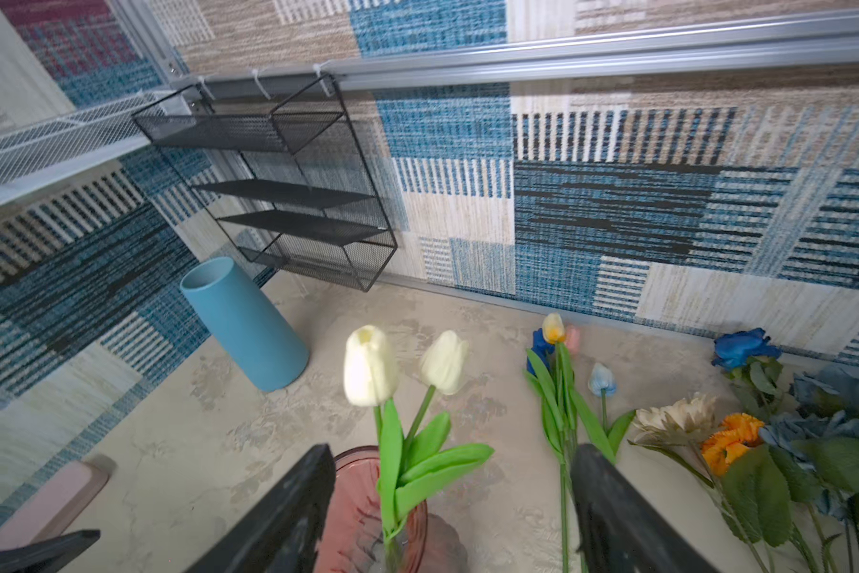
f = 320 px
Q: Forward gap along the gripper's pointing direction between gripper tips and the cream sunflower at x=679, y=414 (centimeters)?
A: 20.0cm
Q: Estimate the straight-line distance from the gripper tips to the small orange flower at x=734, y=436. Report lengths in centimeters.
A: 42.7cm
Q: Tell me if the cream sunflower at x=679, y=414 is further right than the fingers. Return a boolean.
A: True
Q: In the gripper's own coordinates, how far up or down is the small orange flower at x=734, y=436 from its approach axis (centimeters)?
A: Down by 21.8cm
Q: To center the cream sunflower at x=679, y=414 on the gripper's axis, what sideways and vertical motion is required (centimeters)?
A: Right by 26.1cm, then down by 20.3cm
